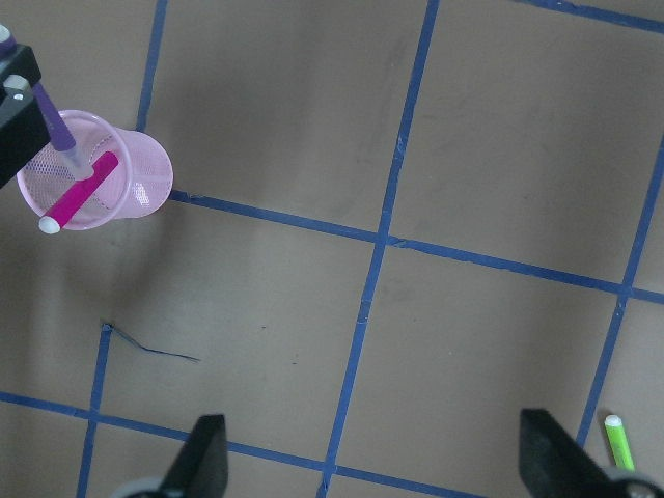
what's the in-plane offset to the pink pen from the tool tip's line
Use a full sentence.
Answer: Pointing the fingers straight at the pink pen calls for a shift of 20.5 cm to the left and 7.7 cm up.
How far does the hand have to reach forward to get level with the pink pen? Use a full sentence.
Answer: The along-axis distance from the fingertips to the pink pen works out to 21.3 cm.
